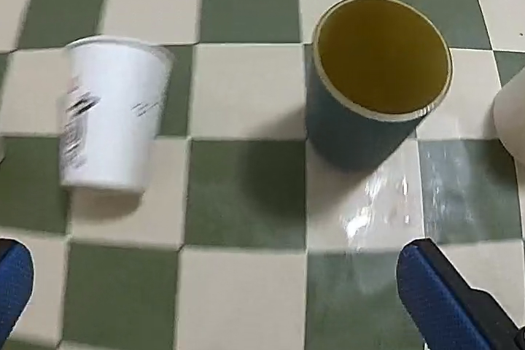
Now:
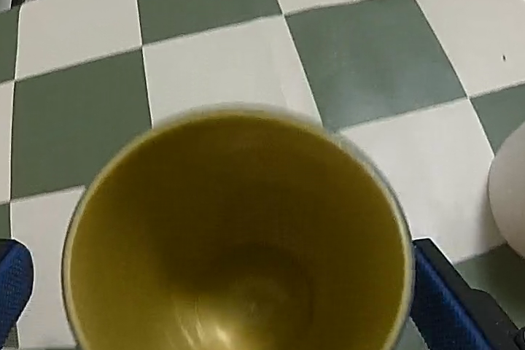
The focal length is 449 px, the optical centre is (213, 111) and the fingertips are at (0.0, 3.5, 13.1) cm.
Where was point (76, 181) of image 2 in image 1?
[246, 40]
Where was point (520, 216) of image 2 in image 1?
[510, 128]
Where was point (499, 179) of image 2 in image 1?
[501, 103]
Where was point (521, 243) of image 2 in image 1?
[508, 144]
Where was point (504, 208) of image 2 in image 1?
[501, 121]
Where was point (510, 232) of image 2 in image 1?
[503, 135]
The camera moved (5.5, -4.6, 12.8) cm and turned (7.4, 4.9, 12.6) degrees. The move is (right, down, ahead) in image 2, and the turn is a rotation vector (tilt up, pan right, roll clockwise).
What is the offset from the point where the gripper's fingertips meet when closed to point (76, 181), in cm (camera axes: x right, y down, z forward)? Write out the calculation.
Match in image 1: (246, 40)
Lens distortion: small
Without the rotation = (246, 40) rotated by (-7.4, -4.9, -12.6) degrees = (198, 97)
Parallax in x = 198 - 76 = 122 px
Pixels from centre = 198 - 213 = -15 px
Depth = (focal length * move right - pixels from centre * move ahead) / parallax = (449 * 5.5 - (-15) * 12.8) / 122 = (2469.5 - (-192)) / 122 = 2661.5 / 122 = 21.8 cm
Right of the camera: about -6.9 cm
Down from the camera: about 3.5 cm
Offset = (right, down, depth) - fingertips = (-6.9, 3.5, 21.8) - (0.0, 3.5, 13.1) = (-6.9, 0.0, 8.7) cm
Would closing now pinch that exact spot? no
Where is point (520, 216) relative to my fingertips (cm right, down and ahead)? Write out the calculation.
Match in image 1: (510, 128)
Lens distortion: too large to triangulate
Depth by eye: about 15.4 cm
Right of the camera: about 13.0 cm
Down from the camera: about 4.5 cm
Offset = (right, down, depth) - fingertips = (13.0, 4.5, 15.4) - (0.0, 3.5, 13.1) = (13.0, 1.0, 2.3) cm
Would closing now pinch that exact spot? no
